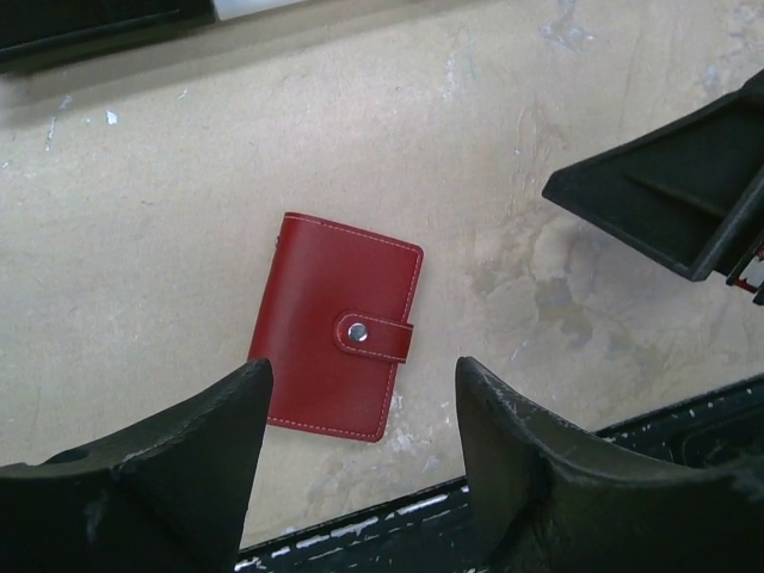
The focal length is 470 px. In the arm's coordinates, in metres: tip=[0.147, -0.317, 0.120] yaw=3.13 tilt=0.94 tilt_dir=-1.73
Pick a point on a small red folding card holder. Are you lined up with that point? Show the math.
Small red folding card holder: pixel (332, 331)
Going straight down, the gripper lands at: (334, 356)
Error right in the picture ≈ -0.001 m
Error up in the picture ≈ 0.012 m
Picture right, in the arm's axes = (cos(yaw), sin(yaw)) = (cos(3.13), sin(3.13)) = (-1.000, 0.012)
Picture up, in the arm's axes = (-sin(yaw), cos(yaw)) = (-0.012, -1.000)
Move = error right × picture right + error up × picture up = -0.001 × (-1.000, 0.012) + 0.012 × (-0.012, -1.000) = (0.001, -0.012) m
New position = tip + move = (0.147, -0.317) + (0.001, -0.012) = (0.148, -0.329) m
Length of the move = √(0.001² + (-0.012)²) = 0.012 m
Lined up (within 0.02 m)? 0.012 < 0.02, so yes
